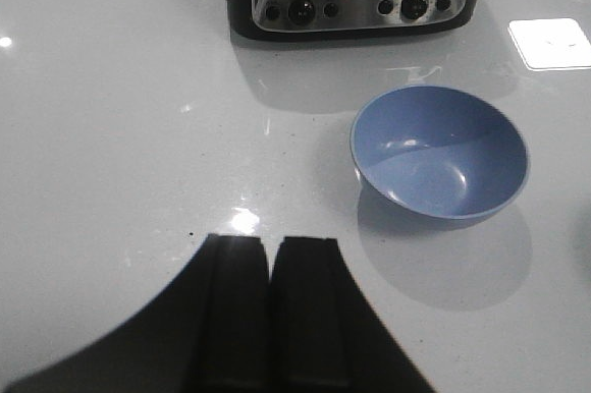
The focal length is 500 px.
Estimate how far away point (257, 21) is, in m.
0.52
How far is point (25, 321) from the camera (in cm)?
36.9
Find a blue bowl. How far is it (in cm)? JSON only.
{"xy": [438, 151], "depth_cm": 44.6}
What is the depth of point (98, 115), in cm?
49.3
